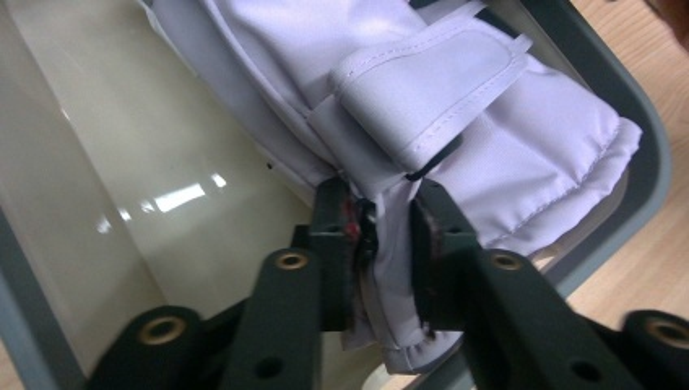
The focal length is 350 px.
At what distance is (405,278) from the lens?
0.092 meters

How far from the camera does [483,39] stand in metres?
0.098

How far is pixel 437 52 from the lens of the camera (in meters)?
0.092

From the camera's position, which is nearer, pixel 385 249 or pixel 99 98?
pixel 385 249

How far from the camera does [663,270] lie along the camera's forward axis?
0.710 ft

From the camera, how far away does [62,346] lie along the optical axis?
0.264 feet

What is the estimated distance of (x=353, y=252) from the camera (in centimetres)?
8.4

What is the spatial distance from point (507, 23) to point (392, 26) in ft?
0.203

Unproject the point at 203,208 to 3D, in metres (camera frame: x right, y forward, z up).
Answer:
(-0.068, 0.169, -0.006)

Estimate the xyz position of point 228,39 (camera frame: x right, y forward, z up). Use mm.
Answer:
(-32, 98, 43)

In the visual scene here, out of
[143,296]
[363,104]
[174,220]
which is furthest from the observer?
[174,220]

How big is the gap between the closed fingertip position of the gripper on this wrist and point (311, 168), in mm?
26

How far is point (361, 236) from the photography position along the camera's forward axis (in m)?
0.090

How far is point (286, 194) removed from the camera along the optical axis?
179 millimetres

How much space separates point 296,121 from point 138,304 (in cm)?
9.9

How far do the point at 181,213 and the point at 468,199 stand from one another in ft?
0.428

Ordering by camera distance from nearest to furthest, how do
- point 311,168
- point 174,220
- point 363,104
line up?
1. point 363,104
2. point 311,168
3. point 174,220

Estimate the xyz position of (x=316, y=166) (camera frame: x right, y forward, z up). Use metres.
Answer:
(-0.009, 0.110, 0.009)

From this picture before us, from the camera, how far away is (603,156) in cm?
10.7

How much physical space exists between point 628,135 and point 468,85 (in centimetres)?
6.2

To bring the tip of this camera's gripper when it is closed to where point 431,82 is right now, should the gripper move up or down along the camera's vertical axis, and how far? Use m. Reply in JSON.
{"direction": "up", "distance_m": 0.036}

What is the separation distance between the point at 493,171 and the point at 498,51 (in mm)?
34

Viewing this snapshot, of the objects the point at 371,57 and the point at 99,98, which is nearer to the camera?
the point at 371,57

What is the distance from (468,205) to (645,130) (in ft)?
0.237

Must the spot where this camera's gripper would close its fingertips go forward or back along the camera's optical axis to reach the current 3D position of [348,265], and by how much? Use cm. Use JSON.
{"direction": "back", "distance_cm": 3.5}

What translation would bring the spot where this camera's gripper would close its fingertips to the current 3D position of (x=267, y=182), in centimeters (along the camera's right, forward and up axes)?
(-4.9, 6.6, 1.4)

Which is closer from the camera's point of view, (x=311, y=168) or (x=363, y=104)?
(x=363, y=104)
